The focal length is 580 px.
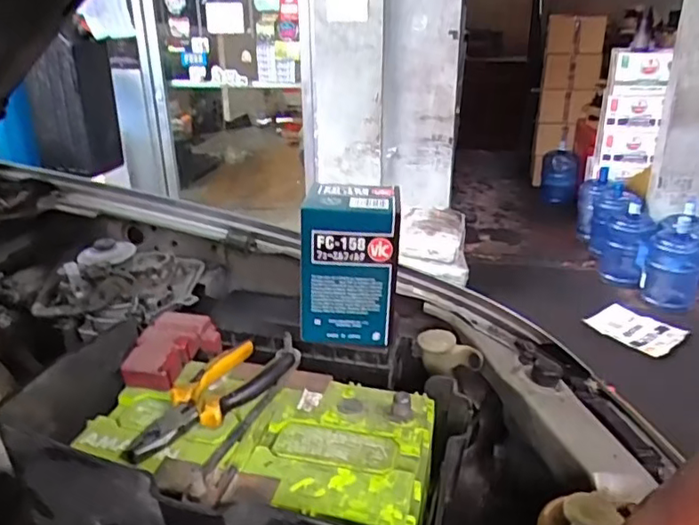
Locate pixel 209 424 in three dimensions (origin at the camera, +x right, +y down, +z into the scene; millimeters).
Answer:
(-121, 140, 500)

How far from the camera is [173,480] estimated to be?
44.6cm

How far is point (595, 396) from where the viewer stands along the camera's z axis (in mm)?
673

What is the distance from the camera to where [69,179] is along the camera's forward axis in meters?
0.787

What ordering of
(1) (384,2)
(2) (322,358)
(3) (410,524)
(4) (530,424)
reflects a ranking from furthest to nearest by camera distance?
(1) (384,2), (2) (322,358), (4) (530,424), (3) (410,524)

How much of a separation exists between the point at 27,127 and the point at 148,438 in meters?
1.459

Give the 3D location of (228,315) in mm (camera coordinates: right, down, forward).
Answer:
(-143, 63, 687)

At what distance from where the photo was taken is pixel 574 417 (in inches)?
22.73

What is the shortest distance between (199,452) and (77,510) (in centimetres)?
10.0

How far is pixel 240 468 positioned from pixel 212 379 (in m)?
0.109

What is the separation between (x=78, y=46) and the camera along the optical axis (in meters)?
1.472

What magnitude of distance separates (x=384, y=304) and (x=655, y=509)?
13.54 inches

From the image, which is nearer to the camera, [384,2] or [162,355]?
[162,355]

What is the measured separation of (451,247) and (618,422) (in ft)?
7.643

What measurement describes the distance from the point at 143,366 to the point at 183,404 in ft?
0.213

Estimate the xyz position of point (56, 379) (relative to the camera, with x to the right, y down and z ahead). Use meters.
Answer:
(-0.253, 0.101, 0.499)

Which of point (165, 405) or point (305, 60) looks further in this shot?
point (305, 60)

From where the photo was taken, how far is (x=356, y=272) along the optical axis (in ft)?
1.962

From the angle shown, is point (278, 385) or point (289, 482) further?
point (278, 385)

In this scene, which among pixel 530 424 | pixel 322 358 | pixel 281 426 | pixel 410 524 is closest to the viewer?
pixel 410 524

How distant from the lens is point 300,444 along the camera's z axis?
1.608 feet

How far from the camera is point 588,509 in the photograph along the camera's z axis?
17.34 inches

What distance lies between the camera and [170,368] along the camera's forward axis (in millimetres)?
546
